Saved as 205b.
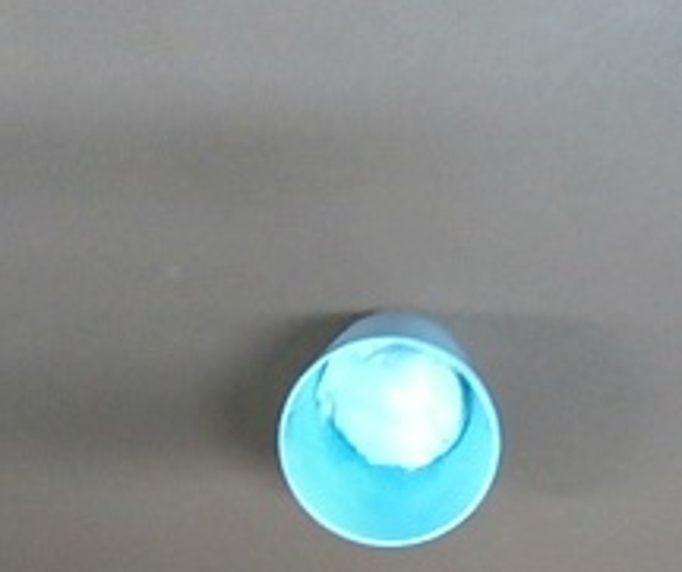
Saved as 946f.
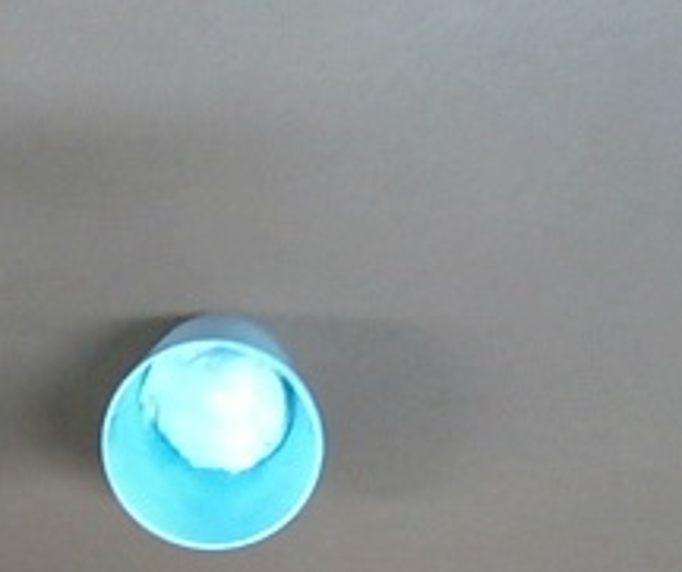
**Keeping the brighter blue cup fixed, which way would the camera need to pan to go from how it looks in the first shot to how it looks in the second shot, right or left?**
right

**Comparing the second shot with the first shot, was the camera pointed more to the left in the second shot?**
no

